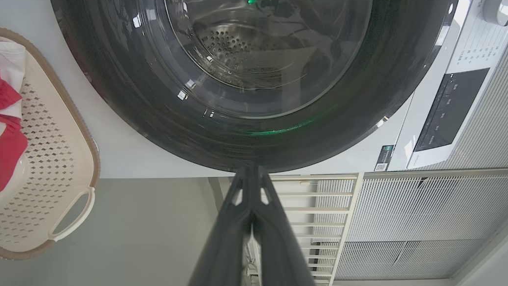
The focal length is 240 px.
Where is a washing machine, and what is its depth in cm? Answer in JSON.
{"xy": [291, 66], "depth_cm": 38.1}
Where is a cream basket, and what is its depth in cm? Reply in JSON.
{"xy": [55, 176], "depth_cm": 45.8}
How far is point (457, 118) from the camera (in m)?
0.421
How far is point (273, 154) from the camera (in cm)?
40.6
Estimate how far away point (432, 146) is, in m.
0.461
